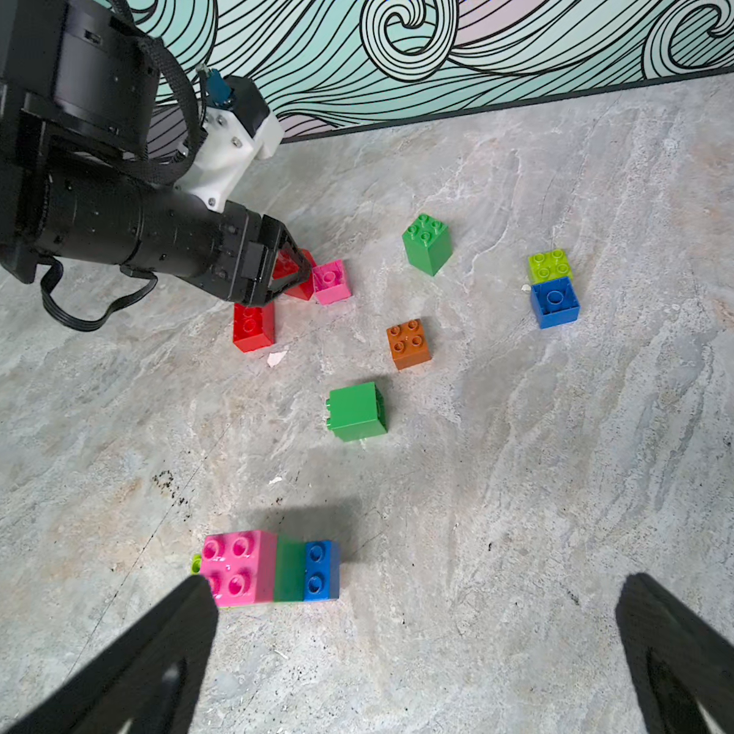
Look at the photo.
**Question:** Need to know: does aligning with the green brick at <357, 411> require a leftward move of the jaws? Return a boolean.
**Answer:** True

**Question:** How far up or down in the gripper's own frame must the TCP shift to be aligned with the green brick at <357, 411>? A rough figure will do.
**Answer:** Down 4 inches

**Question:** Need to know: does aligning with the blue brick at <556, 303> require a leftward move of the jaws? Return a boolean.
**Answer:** False

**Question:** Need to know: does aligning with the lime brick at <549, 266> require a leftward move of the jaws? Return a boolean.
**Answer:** False

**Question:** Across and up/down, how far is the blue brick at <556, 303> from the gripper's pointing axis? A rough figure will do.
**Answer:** Right 5 inches; down 1 inch

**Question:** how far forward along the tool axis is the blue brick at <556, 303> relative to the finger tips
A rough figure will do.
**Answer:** About 11 inches

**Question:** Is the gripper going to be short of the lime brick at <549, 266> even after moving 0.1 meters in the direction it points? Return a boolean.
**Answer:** True

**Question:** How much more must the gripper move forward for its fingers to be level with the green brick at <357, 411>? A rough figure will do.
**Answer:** About 9 inches

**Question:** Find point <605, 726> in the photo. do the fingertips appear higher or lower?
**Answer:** Higher

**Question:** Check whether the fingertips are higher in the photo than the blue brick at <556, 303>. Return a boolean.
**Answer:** False

